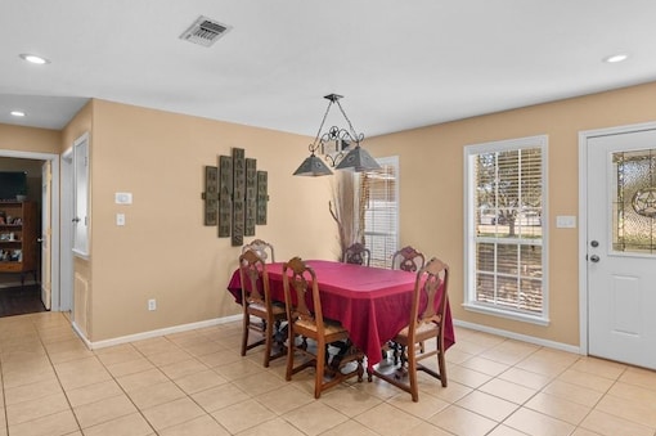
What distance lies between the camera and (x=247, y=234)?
5047 millimetres

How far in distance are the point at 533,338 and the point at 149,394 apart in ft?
12.0

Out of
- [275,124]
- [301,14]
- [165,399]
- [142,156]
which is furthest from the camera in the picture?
[275,124]

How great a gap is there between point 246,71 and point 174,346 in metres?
2.76

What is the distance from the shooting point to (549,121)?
4036 mm

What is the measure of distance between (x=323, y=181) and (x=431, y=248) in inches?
74.4

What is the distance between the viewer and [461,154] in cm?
476

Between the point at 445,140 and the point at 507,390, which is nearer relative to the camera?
the point at 507,390

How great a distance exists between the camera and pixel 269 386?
10.2ft

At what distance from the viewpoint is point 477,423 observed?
2.60 m

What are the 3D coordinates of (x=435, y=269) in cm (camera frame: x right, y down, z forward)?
(78, 37, 293)

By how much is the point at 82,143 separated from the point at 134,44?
213 cm

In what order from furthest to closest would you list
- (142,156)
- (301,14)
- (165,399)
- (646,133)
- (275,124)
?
(275,124), (142,156), (646,133), (165,399), (301,14)

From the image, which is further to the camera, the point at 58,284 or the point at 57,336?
the point at 58,284

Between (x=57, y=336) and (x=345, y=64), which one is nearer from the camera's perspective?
(x=345, y=64)

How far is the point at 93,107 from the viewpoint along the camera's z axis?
3.86 metres

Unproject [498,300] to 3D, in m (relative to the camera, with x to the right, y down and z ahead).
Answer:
(1.91, 0.92, 4.55)

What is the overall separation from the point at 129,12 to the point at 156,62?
770mm

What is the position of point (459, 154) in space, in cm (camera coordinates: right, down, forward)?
(158, -76, 478)

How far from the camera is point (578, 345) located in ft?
12.8

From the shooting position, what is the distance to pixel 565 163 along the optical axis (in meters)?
3.94

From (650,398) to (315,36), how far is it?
137 inches

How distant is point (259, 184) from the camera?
5168 mm
